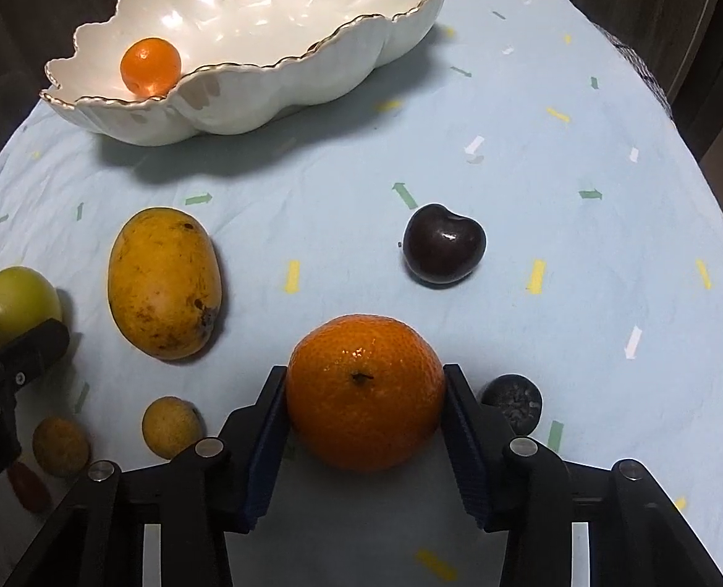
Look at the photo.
Where along the depth axis is the dimpled mandarin @ 366,392, counting from the camera? Use cm. Round it. -> 9 cm
Estimate the distance between the camera and the point at 360,500. Use cm. Round it. -> 11 cm
Find the distance between the point at 50,230 and the camera. Use cm. Round it. -> 18 cm
depth of the point at 108,530
Use cm. Round it. -> 5 cm
i need the depth for the point at 272,26
Use cm. Round it. -> 24 cm
The point at 622,525 and the point at 63,346: which one is nearer to the camera? -> the point at 622,525
is the point at 306,523 further away than 5 cm from cam -> yes
